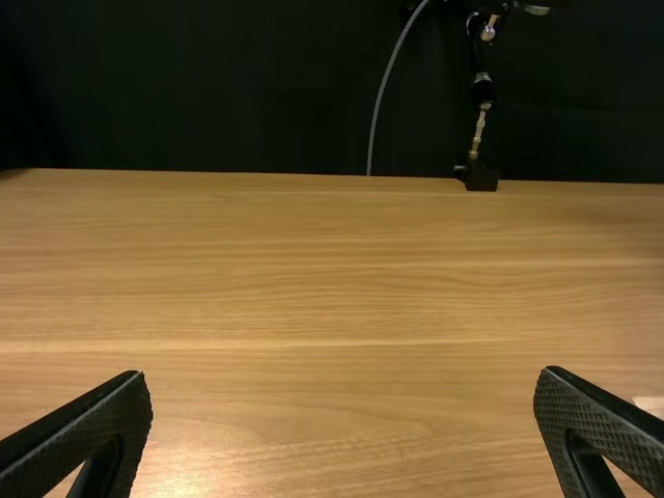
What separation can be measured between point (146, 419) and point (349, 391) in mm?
208

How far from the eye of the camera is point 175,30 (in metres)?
0.59

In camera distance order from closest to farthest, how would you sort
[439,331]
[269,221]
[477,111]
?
[439,331] → [269,221] → [477,111]

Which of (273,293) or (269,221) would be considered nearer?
(273,293)

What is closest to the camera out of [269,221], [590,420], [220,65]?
[590,420]

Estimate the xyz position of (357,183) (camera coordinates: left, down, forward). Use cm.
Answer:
(-3.1, -9.2, 58.8)

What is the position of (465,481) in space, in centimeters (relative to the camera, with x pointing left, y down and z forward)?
(-7.2, 13.1, 22.3)

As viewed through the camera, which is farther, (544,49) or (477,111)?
(544,49)

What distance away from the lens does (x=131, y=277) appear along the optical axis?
36.5 cm

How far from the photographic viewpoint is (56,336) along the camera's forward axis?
0.30m

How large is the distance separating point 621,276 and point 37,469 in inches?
19.47

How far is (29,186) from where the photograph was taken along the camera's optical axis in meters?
0.51

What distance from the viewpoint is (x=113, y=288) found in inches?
13.78

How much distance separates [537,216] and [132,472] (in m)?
0.55

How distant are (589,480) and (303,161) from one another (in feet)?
2.23

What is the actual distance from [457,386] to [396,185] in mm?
364

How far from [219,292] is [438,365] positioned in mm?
192

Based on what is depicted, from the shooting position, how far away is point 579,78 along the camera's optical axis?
0.68 m

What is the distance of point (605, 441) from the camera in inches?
2.44

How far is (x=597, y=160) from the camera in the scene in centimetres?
75.2

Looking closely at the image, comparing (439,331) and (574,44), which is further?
(574,44)

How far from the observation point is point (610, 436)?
0.06m

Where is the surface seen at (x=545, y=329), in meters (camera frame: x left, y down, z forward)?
(-0.176, 0.069, 0.338)
